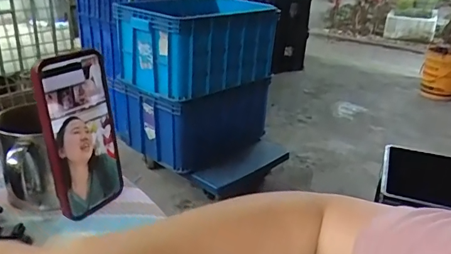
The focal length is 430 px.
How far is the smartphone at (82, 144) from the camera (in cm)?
42.2
